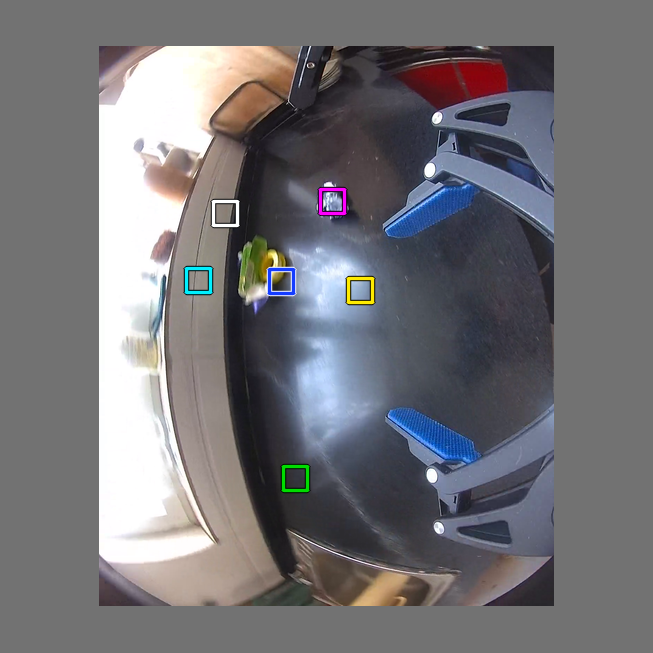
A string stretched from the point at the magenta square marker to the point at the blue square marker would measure 0.167 m.
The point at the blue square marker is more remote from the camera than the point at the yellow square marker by 0.097 m.
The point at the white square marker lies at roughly 0.448 m from the camera.
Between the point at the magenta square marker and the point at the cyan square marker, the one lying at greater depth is the point at the cyan square marker.
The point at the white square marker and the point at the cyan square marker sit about 0.201 m from each other.
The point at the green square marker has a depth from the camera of 0.327 m.
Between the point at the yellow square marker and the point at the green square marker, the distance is 0.353 m.
